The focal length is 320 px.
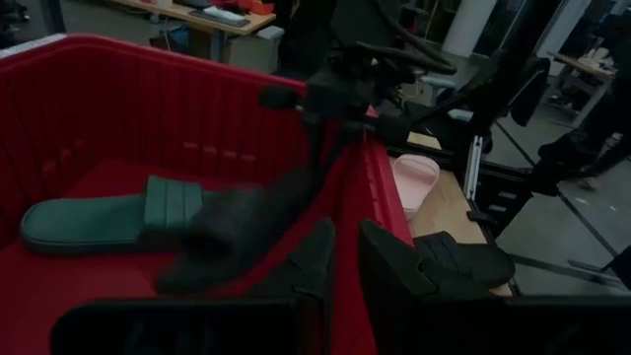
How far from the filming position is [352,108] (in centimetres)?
30.4

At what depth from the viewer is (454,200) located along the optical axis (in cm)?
71.1

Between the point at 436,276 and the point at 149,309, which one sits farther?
the point at 436,276

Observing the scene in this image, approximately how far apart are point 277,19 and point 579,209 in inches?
117.99

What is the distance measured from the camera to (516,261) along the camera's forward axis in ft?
6.34

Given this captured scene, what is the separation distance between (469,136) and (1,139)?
80.6cm

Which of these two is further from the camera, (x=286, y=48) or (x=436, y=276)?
(x=286, y=48)

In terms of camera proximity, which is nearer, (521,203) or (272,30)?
(521,203)

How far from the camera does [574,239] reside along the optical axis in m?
2.31

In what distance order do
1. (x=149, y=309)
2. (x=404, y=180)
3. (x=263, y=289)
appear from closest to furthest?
(x=149, y=309), (x=263, y=289), (x=404, y=180)

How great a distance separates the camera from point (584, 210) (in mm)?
2697

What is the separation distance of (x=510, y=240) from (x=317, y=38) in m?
1.85

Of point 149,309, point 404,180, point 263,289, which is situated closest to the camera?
point 149,309

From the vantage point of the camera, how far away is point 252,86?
0.35m

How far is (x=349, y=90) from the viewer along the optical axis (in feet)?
0.98

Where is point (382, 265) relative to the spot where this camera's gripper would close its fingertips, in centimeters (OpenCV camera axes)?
(0.5, 0.1, -3.3)

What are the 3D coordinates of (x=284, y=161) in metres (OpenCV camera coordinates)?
(-0.042, -0.024, 0.398)

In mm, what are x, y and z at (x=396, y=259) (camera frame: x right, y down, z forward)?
(18, 18, 73)

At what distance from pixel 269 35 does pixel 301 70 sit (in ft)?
1.00

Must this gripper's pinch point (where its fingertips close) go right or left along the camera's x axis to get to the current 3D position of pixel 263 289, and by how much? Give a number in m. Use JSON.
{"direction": "left", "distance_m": 0.020}

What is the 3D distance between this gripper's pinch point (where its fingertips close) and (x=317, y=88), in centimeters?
21.4

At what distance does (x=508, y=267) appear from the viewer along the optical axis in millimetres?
516

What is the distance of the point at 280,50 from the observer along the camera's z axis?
2293mm

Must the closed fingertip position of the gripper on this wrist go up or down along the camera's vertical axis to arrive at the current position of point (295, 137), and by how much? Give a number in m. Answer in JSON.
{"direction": "up", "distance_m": 0.071}

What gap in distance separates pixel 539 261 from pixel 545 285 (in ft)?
0.68

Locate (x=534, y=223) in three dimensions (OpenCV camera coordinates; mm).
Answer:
(1617, 319, 2356)

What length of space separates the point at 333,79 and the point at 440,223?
1.421ft
